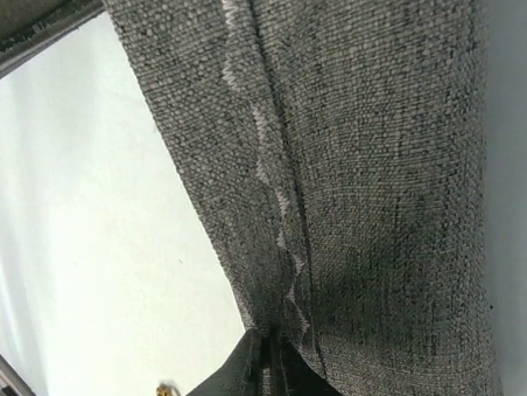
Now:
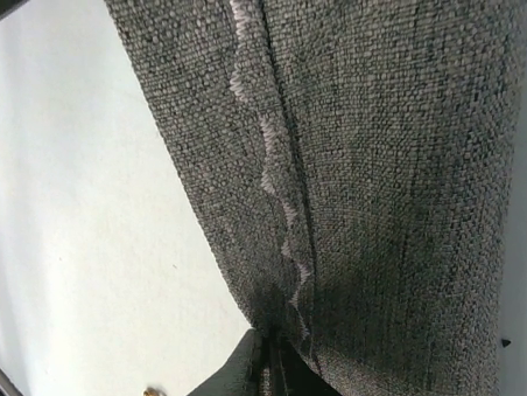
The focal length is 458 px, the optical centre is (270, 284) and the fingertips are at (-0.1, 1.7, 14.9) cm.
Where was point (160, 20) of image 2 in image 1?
[153, 13]
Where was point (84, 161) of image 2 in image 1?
[93, 166]
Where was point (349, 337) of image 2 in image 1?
[347, 320]
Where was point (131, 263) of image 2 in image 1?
[140, 261]
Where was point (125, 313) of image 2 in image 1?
[136, 311]
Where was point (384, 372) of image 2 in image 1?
[386, 348]
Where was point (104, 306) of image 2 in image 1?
[115, 306]
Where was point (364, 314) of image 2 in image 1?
[360, 292]
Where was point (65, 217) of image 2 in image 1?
[77, 221]
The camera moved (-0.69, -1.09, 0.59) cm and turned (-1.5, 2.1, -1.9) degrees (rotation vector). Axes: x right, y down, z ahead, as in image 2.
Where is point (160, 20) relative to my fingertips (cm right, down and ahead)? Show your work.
Match in image 1: (153, 13)
Lens distortion: small
Corrected for the turn = (153, 13) rotated by (1.5, -2.1, 1.9) degrees = (142, -10)
Shift in y = -10 − 20 = -30 px
Pixels from centre = -10 − 284 = -294 px
Depth = (focal length × move down − pixels from centre × move ahead) ÷ shift = (458 × (-1.09) − (-294) × 0.59) ÷ (-30) = (-499.22 − (-173.46)) ÷ (-30) = -325.76 ÷ (-30) = 10.9 cm
Right of the camera = (x − centre x) × depth ÷ focal length = (160 − 270) × 10.9 ÷ 458 = -2.6 cm
Down from the camera = (y − centre y) × depth ÷ focal length = (20 − 284) × 10.9 ÷ 458 = -6.3 cm
Offset = (right, down, depth) − fingertips = (-2.6, -6.3, 10.9) − (-0.1, 1.7, 14.9) = (-2.5, -8.0, -4.0) cm
Would closing now pinch that exact spot? no
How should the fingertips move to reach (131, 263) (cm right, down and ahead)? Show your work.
Match in image 1: (140, 261)
Lens distortion: small
Corrected for the turn = (140, 261) rotated by (1.5, -2.1, 1.9) degrees = (122, 244)
Shift in y = 244 − 263 = -19 px
Pixels from centre = 244 − 284 = -40 px
Depth = (focal length × move down − pixels from centre × move ahead) ÷ shift = (458 × (-1.09) − (-40) × 0.59) ÷ (-19) = (-499.22 − (-23.6)) ÷ (-19) = -475.62 ÷ (-19) = 25.0 cm
Right of the camera = (x − centre x) × depth ÷ focal length = (131 − 270) × 25.0 ÷ 458 = -7.6 cm
Down from the camera = (y − centre y) × depth ÷ focal length = (263 − 284) × 25.0 ÷ 458 = -1.1 cm
Offset = (right, down, depth) − fingertips = (-7.6, -1.1, 25.0) − (-0.1, 1.7, 14.9) = (-7.5, -2.8, 10.1) cm
Would closing now pinch that exact spot? no
